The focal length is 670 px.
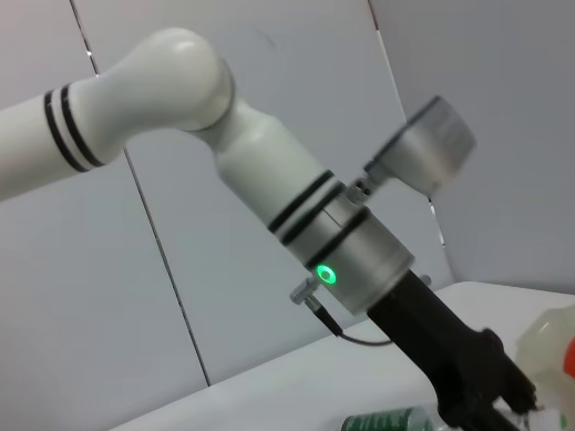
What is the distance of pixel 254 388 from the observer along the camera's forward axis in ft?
2.717

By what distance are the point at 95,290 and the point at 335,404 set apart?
35.4 centimetres

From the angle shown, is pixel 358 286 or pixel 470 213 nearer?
pixel 358 286

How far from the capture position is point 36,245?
836mm

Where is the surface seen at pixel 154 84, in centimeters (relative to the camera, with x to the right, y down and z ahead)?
(-8.5, -8.4, 43.1)

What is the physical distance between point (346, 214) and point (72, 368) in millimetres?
563

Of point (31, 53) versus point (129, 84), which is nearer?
point (129, 84)

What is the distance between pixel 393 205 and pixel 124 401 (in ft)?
1.512

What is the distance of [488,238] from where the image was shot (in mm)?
904

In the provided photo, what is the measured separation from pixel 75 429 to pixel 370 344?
393mm

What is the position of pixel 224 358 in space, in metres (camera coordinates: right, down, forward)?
(-0.086, 0.195, 0.909)

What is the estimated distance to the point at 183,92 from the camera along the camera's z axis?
0.431 m

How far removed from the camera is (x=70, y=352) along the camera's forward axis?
0.850 meters

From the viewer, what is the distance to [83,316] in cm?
85.4

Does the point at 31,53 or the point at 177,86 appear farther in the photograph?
the point at 31,53

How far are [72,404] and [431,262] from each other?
0.537 meters

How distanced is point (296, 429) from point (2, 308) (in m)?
0.408

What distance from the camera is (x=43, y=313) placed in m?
0.840

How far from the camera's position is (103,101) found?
0.451m

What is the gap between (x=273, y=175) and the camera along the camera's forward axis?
1.428 feet

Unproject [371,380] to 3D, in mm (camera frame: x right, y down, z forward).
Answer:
(91, 179, 725)
